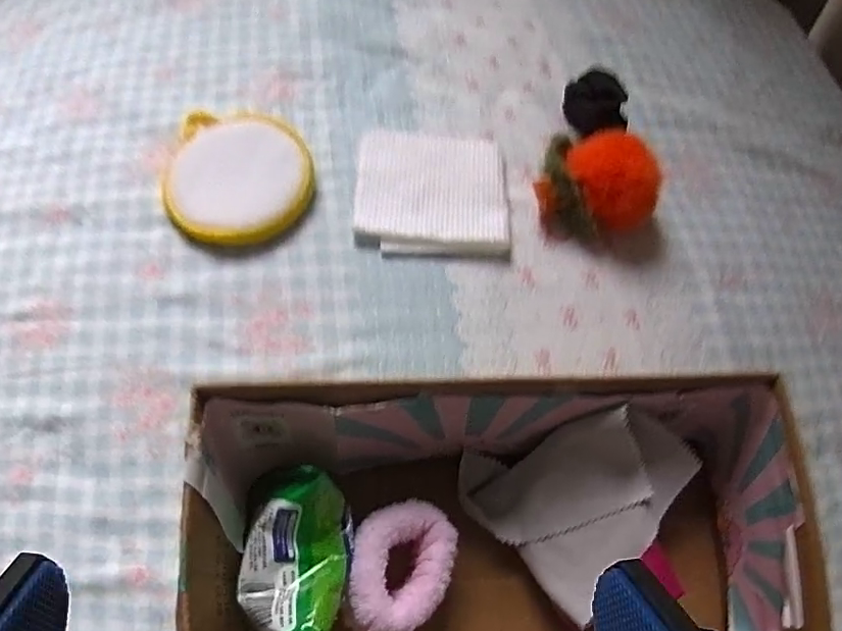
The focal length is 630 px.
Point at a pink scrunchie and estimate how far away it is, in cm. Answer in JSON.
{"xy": [399, 571], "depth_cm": 31.9}
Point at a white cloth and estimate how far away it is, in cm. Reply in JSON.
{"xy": [431, 194], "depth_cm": 43.1}
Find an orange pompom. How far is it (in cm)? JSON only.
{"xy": [614, 173], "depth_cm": 38.2}
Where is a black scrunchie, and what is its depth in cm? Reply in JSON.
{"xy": [597, 95], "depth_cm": 42.7}
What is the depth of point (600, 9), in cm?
51.3
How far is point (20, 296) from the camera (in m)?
0.409
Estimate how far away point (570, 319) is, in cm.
40.1
